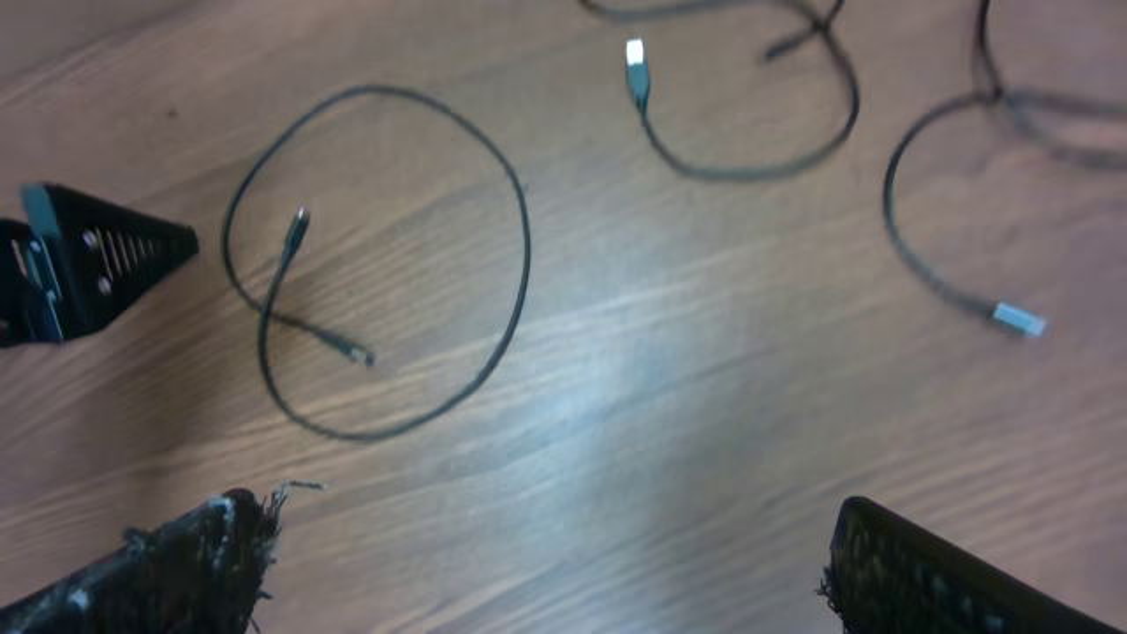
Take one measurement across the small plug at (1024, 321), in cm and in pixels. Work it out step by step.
Actual size ≈ 3.4 cm
Edge pixels: (996, 308), (1043, 331)
Apparent size = √((1043 - 996)² + (331 - 308)²) = 52 px
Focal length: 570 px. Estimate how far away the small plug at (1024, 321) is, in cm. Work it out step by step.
Depth = focal length × actual size / apparent size = 570 × 3.4 / 52 = 37.3 cm
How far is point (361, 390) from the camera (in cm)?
42.4
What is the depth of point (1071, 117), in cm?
39.8
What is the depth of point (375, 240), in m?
0.443
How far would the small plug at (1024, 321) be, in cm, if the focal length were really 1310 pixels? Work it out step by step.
Depth = focal length × actual size / apparent size = 1310 × 3.4 / 52 = 85.7 cm
